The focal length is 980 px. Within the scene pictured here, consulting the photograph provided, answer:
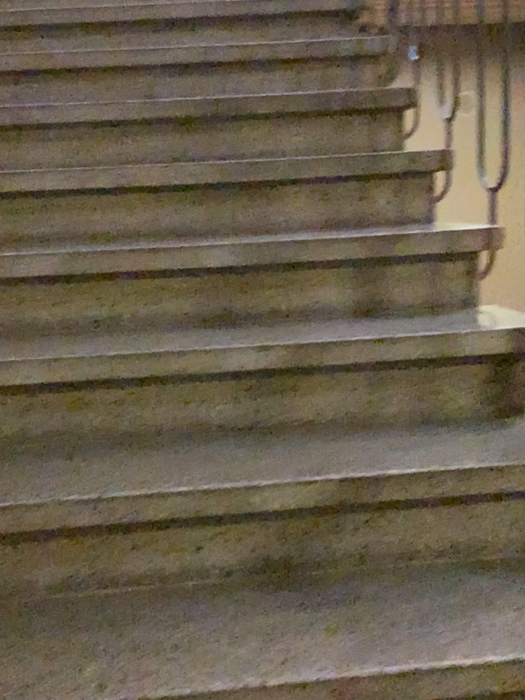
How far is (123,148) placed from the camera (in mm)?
2480

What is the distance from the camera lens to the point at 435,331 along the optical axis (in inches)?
73.8

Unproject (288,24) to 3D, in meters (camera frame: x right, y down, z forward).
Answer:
(0.08, -0.98, 2.99)

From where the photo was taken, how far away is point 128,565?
150 centimetres

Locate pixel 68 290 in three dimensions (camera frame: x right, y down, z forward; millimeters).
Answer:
(-402, -122, 2026)

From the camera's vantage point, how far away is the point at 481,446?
161 cm

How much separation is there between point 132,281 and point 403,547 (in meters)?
0.87

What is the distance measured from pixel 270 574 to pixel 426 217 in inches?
42.6

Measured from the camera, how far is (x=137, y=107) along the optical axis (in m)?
2.58

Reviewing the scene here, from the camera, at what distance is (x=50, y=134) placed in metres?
2.50

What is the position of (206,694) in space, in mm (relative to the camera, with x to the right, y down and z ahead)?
(-71, 433, 1209)

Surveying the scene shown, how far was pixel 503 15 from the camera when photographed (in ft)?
6.95

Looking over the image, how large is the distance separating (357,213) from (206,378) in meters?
0.74

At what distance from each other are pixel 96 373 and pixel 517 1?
114 centimetres

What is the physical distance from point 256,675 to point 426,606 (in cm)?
31

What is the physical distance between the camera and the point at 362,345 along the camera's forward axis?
181 centimetres

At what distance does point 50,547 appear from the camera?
1493 mm

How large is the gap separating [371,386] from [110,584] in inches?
24.3
